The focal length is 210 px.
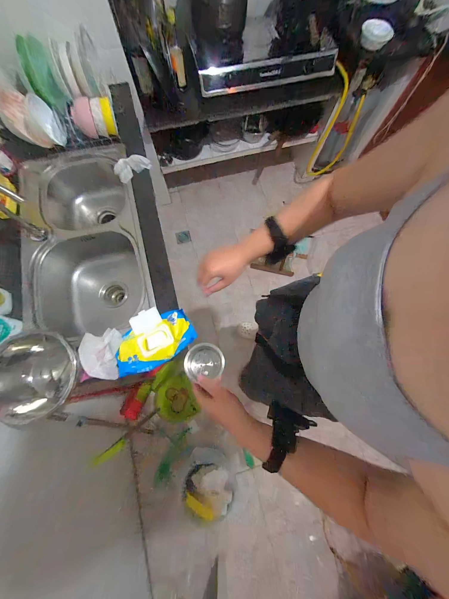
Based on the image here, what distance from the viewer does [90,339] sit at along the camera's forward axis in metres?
0.605

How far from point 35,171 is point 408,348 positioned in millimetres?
1266

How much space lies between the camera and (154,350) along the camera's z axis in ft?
1.985

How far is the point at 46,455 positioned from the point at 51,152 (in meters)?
1.105

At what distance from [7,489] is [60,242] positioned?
0.754 m

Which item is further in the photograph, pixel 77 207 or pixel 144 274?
pixel 77 207

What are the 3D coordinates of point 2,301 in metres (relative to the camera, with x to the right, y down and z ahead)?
(-0.662, 0.007, 0.629)

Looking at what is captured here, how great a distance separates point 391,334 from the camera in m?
0.200

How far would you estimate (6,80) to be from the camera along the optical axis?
76.1cm

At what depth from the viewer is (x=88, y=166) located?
0.899 meters

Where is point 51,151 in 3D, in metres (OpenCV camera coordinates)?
(-0.689, -0.590, 0.837)

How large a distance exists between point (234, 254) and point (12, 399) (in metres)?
0.639

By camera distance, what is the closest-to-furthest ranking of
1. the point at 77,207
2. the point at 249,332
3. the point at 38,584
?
the point at 38,584
the point at 77,207
the point at 249,332

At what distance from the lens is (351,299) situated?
0.241m

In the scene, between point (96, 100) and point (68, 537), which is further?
point (96, 100)

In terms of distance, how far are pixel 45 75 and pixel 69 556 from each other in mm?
1537

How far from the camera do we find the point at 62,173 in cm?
88.7

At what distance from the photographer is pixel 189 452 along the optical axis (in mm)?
1026

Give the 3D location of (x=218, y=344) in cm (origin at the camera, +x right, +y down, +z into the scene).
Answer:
(-4.0, 30.9, 144.1)

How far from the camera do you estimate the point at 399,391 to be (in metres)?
0.179

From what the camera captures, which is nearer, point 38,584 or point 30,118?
point 38,584

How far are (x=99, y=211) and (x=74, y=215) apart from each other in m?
0.109

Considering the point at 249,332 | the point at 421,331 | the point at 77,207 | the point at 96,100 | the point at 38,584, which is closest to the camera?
the point at 421,331
